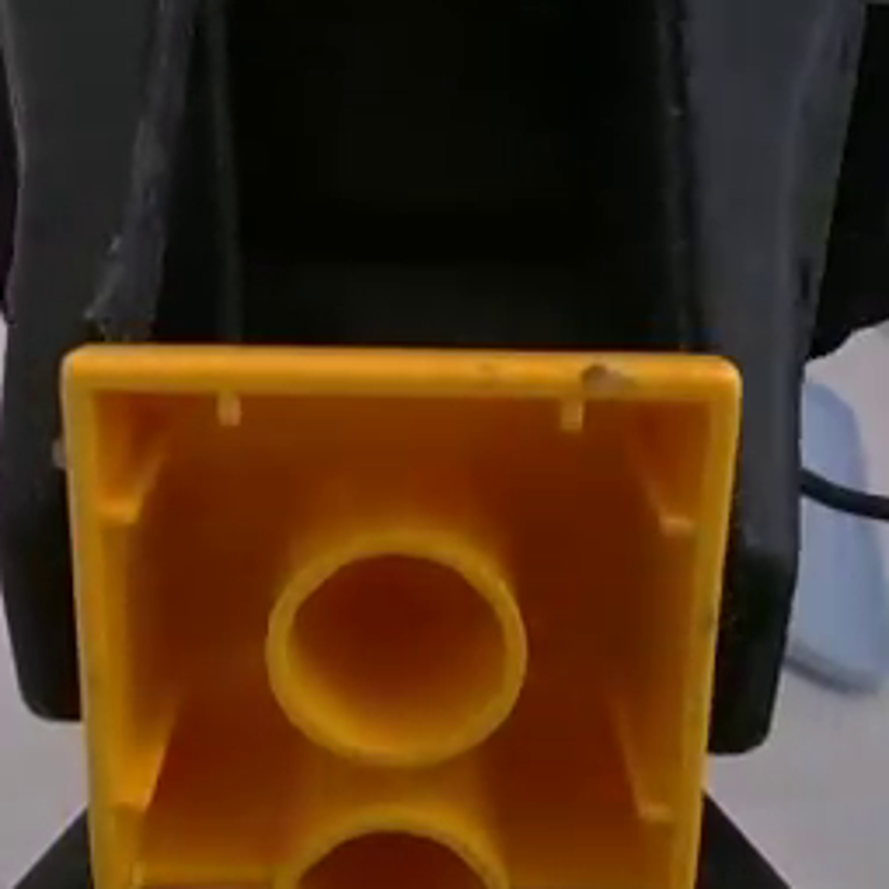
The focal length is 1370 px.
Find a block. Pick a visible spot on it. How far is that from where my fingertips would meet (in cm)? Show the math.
Where the fingertips would meet: pixel (389, 862), depth ≈ 9.5 cm
Block: pixel (402, 772), depth ≈ 7.9 cm
Ahead = object depth - fingertip depth = 7.9 - 9.5 = -1.6 cm
Right of the fingertips ≈ 0.1 cm
Down from the fingertips ≈ -1.1 cm
Distance = √(ahead² + right² + down²) = √((-1.6)² + 0.1² + (-1.1)²) = 1.9 cm
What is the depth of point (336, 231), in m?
0.146
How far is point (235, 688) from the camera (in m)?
0.080
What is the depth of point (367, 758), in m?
0.074
